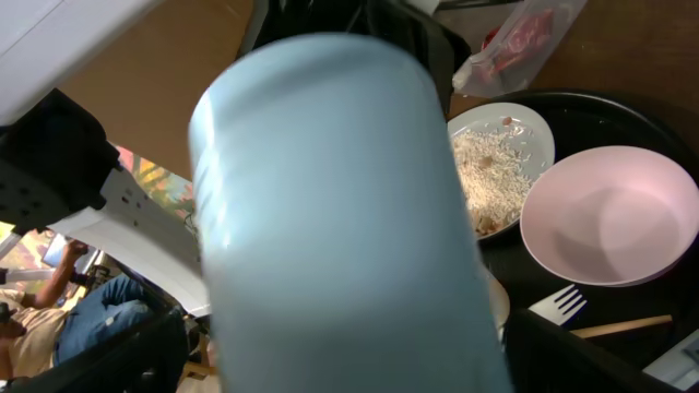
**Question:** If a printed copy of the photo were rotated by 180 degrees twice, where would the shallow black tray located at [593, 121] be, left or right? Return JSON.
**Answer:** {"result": "right"}

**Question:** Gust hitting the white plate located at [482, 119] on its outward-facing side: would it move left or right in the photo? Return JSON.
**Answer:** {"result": "left"}

